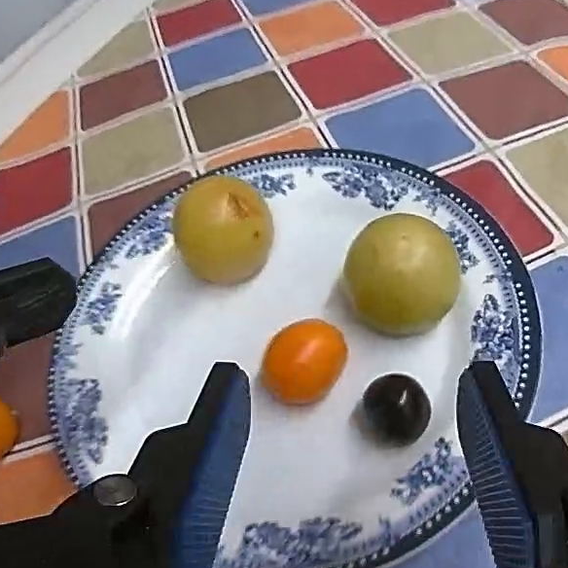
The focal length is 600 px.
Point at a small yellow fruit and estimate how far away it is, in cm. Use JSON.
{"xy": [223, 225], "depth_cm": 25.8}
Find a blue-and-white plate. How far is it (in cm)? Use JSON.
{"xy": [325, 506], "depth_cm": 20.3}
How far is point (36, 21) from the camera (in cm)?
101.4
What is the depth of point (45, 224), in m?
0.333
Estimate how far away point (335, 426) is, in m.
0.228
